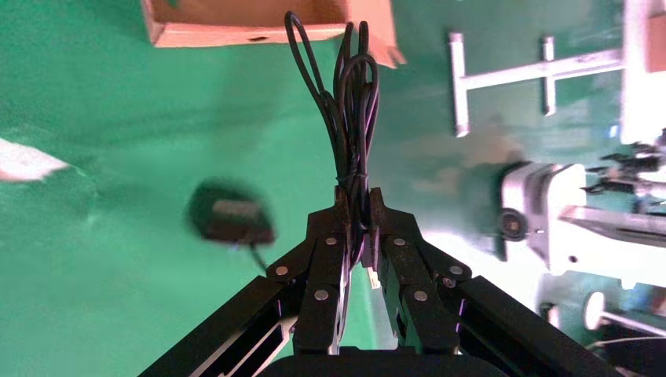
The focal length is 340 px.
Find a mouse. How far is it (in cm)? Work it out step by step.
Location: (230, 222)
Edge pixels: (188, 203), (273, 224)
Span in the image = √((273 - 188)² + (224 - 203)²) = 88 px
Real span ≈ 9.0 cm
Depth = focal length × real span / span in the image = 340 × 9.0 / 88 = 34.8 cm
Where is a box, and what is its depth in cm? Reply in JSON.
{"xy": [235, 31], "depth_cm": 28.1}
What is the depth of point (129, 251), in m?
0.298
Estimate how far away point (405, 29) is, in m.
0.451
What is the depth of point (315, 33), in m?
0.345
